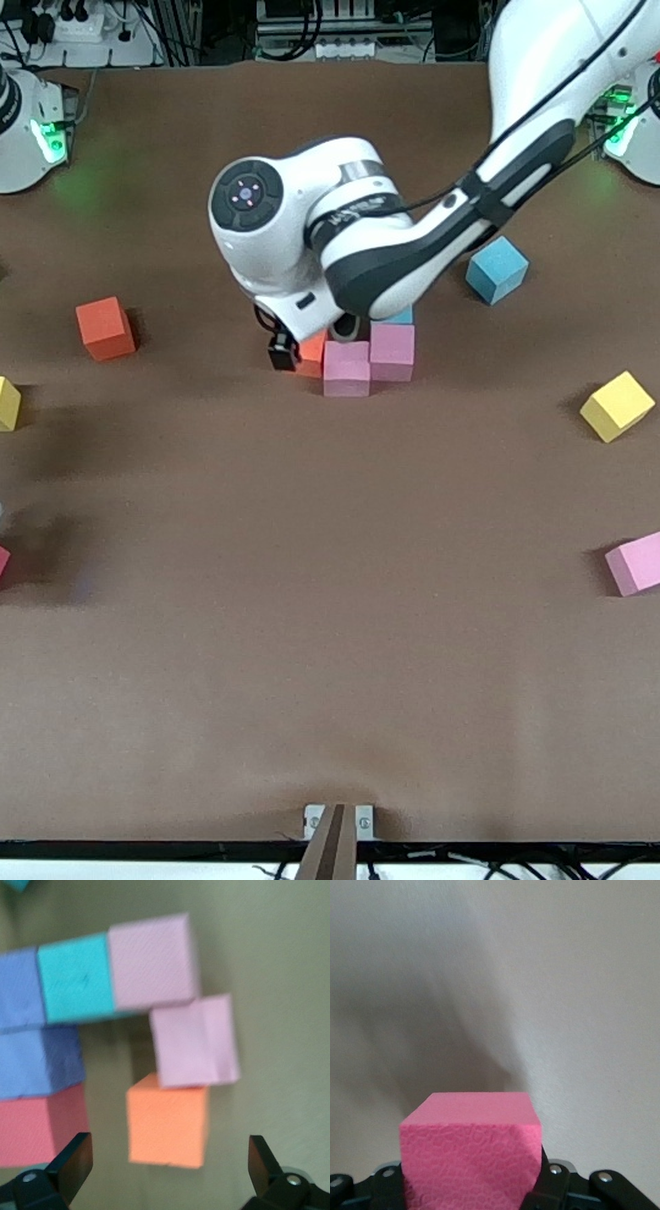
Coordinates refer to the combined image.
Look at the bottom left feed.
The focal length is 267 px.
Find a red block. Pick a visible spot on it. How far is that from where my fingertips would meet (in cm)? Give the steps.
Where the fingertips would meet: at (171, 1148), depth ≈ 16.4 cm
Red block: at (35, 1131), depth ≈ 22.6 cm
Forward = object depth - fingertip depth = 22.6 - 16.4 = 6.2 cm
Right of the fingertips ≈ -12.0 cm
Down from the fingertips ≈ 0.9 cm
Distance = sqrt(forward^2 + right^2 + down^2) = sqrt(6.2^2 + (-12.0)^2 + 0.9^2) = 13.5 cm
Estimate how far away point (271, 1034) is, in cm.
24.3
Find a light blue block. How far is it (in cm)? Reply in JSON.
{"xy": [75, 976], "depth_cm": 20.5}
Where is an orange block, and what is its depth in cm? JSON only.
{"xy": [168, 1117], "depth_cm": 19.7}
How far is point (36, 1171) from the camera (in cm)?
10.8
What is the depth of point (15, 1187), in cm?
9.8
